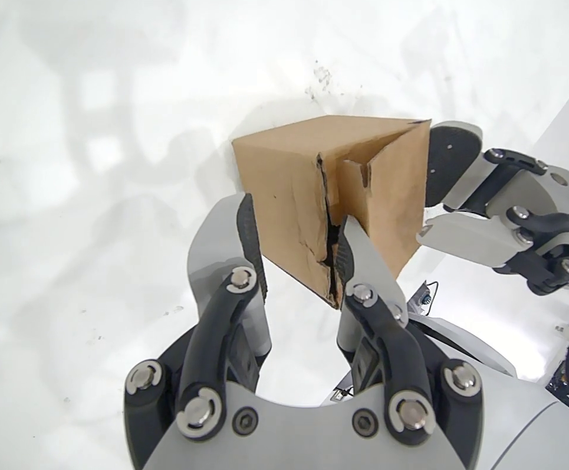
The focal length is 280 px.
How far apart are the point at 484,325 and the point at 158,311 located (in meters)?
3.367

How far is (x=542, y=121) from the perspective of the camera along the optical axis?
0.352 metres

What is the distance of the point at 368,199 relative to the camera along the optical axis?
0.385 feet

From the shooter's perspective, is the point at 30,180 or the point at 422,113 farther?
the point at 422,113

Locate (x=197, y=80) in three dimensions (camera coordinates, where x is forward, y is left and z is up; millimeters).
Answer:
(154, 48, 85)

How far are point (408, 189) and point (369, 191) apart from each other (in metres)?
0.034

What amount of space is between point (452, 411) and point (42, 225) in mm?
194

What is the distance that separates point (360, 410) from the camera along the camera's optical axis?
5.8 centimetres

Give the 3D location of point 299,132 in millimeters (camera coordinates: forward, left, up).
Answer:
(159, -9, 58)

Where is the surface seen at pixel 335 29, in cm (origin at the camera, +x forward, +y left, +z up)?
(17.7, -3.4, 13.6)

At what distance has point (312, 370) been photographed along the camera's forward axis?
0.313 metres

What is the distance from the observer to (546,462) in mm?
276

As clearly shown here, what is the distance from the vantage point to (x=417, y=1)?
19.7 cm

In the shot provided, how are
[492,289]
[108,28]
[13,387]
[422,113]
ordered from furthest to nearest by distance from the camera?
[492,289] → [422,113] → [13,387] → [108,28]

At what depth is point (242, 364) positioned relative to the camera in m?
0.082

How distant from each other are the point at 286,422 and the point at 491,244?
0.402 feet

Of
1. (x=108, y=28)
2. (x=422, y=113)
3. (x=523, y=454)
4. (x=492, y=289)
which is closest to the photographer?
(x=108, y=28)

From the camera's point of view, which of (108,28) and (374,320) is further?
(108,28)

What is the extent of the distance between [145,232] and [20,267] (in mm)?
65

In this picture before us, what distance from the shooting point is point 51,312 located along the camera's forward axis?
0.171m

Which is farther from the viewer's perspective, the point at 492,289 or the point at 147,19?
the point at 492,289

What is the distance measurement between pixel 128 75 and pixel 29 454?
0.265m

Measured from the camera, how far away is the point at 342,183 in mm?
121
